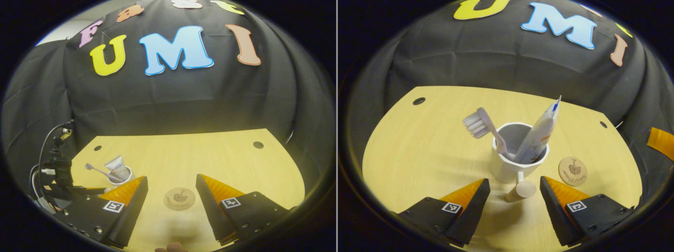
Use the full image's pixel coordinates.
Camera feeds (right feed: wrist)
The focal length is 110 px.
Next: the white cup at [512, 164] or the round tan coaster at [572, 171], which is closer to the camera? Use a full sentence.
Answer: In the comparison between the white cup at [512, 164] and the round tan coaster at [572, 171], the closer to the camera is the white cup.
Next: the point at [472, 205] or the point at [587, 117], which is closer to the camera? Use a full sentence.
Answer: In the comparison between the point at [472, 205] and the point at [587, 117], the closer to the camera is the point at [472, 205].
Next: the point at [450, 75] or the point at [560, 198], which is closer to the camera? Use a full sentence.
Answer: In the comparison between the point at [450, 75] and the point at [560, 198], the closer to the camera is the point at [560, 198].
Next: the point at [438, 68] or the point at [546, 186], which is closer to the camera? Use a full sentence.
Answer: In the comparison between the point at [438, 68] and the point at [546, 186], the closer to the camera is the point at [546, 186].
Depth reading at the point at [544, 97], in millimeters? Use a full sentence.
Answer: The estimated depth of the point at [544, 97] from the camera is 504 mm.
